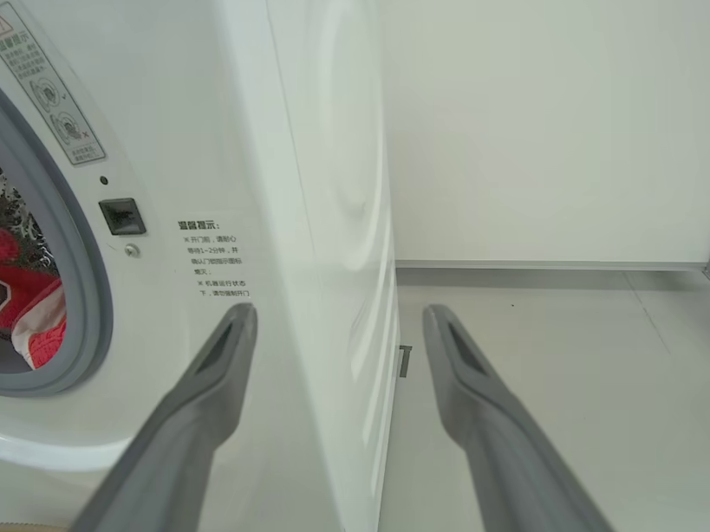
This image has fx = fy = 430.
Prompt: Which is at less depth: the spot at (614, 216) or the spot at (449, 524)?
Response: It looks like the spot at (449, 524) is nearer.

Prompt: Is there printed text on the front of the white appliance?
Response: Yes, there is dark printed text on its front.

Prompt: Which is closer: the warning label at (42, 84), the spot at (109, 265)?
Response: The warning label at (42, 84).

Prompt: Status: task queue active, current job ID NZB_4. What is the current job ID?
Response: The current job ID is NZB_4.

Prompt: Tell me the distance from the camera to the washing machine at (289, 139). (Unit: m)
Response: 0.211 m, roughly.

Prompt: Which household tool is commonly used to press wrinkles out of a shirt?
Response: A clothes iron

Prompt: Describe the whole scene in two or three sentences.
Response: A white front-loading appliance stands on the left, with red and patterned fabric inside its round opening. To its right are a plain white panel and a pale floor. Two grey gripper fingers reach in from the bottom of the view.

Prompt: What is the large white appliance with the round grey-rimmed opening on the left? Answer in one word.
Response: Washer

